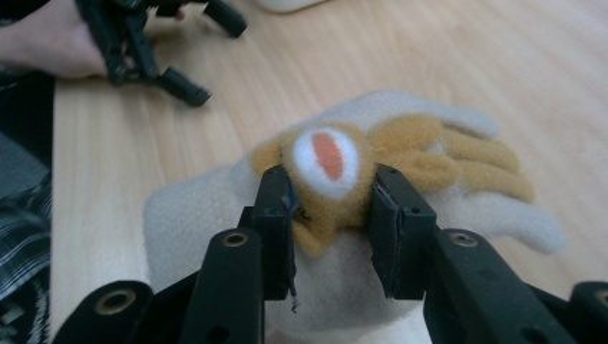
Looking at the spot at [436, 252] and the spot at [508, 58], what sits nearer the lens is the spot at [436, 252].
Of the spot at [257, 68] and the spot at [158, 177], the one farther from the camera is the spot at [257, 68].
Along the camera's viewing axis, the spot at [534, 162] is 22.6 centimeters out.
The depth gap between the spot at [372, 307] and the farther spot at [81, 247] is 11.7 centimeters.
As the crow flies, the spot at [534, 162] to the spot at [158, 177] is 28.5 centimeters.
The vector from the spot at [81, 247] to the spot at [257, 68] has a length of 20.6 centimeters.
